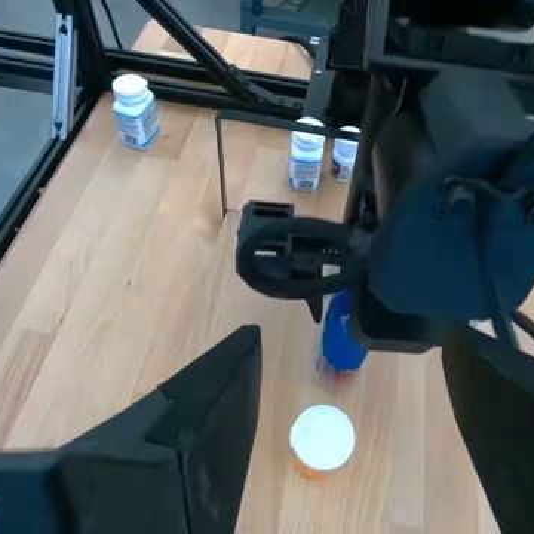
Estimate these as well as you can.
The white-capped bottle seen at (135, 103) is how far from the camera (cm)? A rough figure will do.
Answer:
Roughly 58cm from the viewpoint.
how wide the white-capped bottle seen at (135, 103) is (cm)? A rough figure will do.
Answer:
5cm
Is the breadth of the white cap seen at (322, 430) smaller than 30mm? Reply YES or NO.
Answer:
NO
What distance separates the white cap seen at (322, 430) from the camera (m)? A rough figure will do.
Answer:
I'd say 0.35m.
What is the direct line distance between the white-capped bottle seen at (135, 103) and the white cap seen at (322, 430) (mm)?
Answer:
Estimated: 454mm.
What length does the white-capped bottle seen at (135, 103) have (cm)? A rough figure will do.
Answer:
It's 9cm long.
